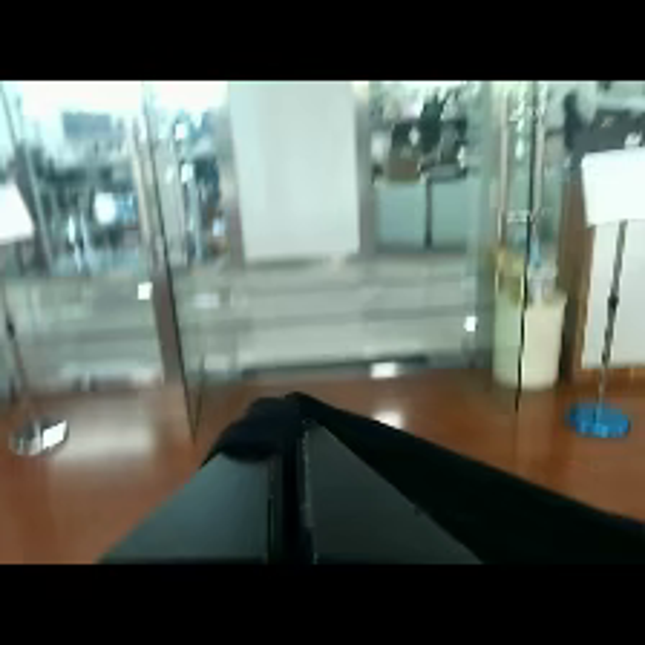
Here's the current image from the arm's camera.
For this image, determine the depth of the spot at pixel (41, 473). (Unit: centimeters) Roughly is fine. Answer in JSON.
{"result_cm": 130}
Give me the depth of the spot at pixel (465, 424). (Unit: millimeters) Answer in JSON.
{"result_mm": 1387}
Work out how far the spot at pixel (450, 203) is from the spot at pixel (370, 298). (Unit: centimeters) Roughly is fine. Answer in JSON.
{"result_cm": 27}
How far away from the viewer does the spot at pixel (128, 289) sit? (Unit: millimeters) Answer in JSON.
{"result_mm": 1511}
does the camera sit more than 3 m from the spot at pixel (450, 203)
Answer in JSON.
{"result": false}
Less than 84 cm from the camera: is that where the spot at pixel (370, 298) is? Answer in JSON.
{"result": false}
